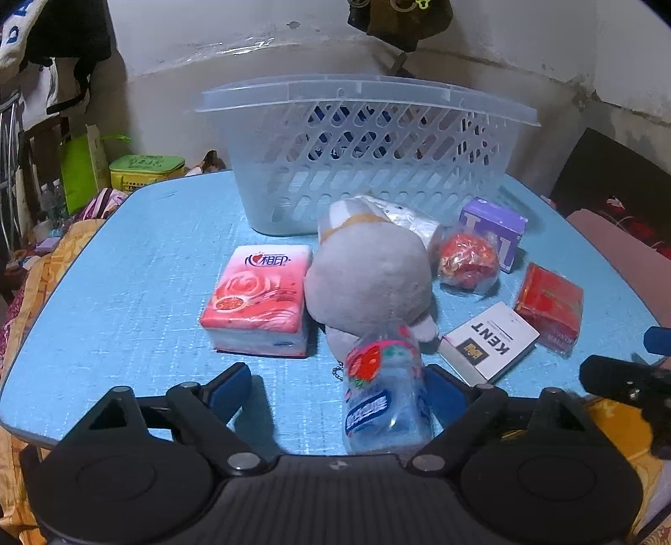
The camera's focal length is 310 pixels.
| the blue table at <126, 272>–the grey plush toy at <369, 281> distance (centimeters) | 21.4 |
| the red packet at <549, 306> depth (from camera) (centimeters) | 16.4 |
| measured depth of the pink tissue pack at <258, 299> (centimeters) | 16.1 |
